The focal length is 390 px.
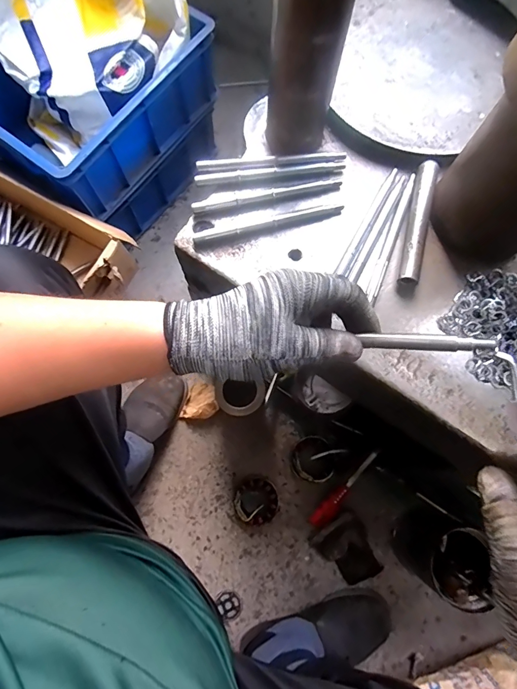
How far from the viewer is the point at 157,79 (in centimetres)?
64.6

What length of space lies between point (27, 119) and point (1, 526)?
0.727 meters

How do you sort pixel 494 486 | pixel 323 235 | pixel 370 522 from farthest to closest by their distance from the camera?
pixel 370 522 → pixel 323 235 → pixel 494 486

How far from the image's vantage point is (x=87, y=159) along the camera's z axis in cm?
62.3

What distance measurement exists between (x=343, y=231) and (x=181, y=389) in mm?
484

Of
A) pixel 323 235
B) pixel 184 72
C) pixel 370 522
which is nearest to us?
pixel 323 235

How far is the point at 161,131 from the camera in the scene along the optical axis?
2.416 ft

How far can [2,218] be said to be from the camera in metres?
0.735

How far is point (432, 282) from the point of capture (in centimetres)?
40.8

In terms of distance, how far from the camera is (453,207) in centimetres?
37.7

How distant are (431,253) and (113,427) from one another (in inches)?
15.71

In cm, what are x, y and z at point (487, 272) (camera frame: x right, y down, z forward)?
(24.3, -7.6, 41.3)

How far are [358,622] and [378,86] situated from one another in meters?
0.818

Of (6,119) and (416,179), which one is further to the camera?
(6,119)

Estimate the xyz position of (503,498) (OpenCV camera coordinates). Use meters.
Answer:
(0.151, 0.095, 0.240)

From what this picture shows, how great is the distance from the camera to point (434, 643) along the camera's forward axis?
0.713 m

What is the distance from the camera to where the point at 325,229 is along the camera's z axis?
41.8cm

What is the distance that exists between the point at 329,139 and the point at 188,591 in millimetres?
502

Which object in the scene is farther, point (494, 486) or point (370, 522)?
point (370, 522)

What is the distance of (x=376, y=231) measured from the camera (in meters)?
0.408

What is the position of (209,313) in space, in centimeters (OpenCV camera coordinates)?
(-3.5, -2.2, 27.6)

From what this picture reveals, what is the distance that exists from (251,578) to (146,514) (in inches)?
9.15

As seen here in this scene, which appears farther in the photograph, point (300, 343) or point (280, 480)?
point (280, 480)
